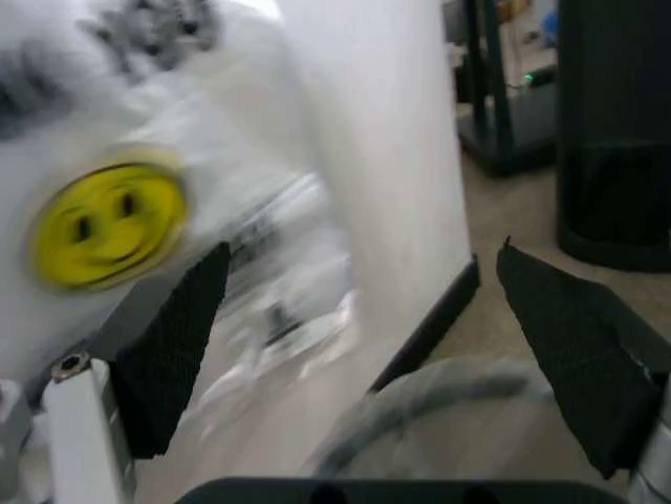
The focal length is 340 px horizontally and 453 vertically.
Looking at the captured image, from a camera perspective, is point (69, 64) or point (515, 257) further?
point (69, 64)

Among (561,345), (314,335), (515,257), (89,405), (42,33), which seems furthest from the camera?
(314,335)

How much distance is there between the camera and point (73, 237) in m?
0.242

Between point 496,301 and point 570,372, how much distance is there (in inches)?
23.22

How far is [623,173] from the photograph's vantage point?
516mm

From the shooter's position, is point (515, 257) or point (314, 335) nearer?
point (515, 257)

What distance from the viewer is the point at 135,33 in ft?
0.776

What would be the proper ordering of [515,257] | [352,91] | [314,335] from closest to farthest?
[515,257], [314,335], [352,91]

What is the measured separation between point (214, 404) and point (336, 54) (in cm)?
32.5

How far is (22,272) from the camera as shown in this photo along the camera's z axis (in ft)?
0.750

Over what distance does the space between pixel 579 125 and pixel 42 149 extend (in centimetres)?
67.9

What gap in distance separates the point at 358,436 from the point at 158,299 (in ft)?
1.453

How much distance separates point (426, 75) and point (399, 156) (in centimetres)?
11.6

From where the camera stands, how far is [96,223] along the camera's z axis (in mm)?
246

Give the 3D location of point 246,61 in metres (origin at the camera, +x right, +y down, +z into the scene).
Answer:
(-0.068, -0.111, 0.263)

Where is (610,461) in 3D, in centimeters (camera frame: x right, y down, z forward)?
(6.3, 3.6, 7.7)

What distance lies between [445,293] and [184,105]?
1.661 feet

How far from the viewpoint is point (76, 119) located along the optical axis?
0.761 ft

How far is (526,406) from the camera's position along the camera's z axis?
456 millimetres

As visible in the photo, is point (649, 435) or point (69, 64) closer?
point (649, 435)

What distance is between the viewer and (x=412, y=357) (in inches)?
22.35

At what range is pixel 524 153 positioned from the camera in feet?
2.955

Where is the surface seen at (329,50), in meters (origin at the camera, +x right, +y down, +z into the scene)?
(-0.006, -0.183, 0.411)
